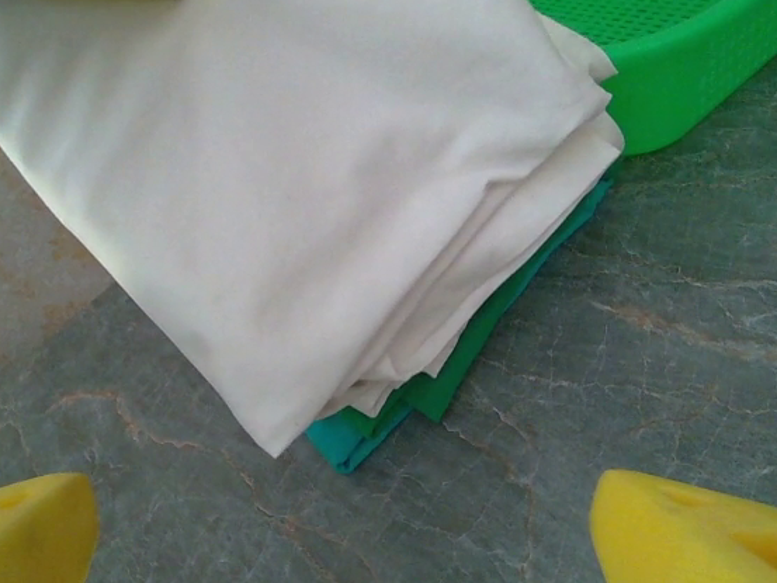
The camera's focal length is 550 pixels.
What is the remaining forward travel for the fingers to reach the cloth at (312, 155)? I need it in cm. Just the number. 15.5
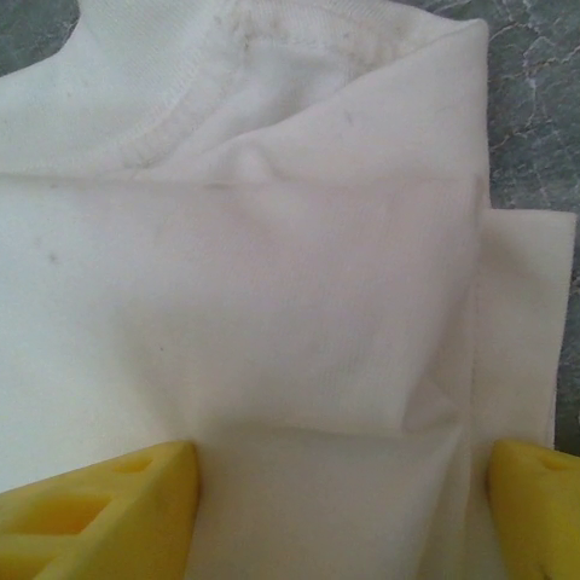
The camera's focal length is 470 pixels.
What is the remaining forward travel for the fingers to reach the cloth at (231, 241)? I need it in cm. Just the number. 1.9
